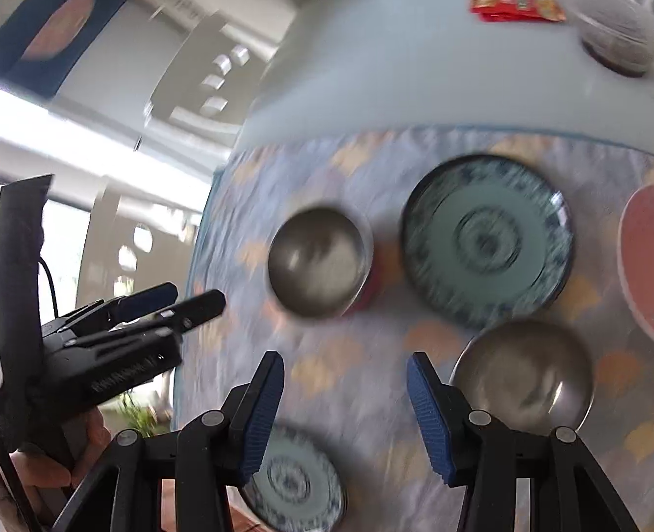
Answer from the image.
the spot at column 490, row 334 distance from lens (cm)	21
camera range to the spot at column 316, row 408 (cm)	31
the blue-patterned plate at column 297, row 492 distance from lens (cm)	28
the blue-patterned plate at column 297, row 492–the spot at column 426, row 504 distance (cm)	15
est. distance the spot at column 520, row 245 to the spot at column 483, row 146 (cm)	11
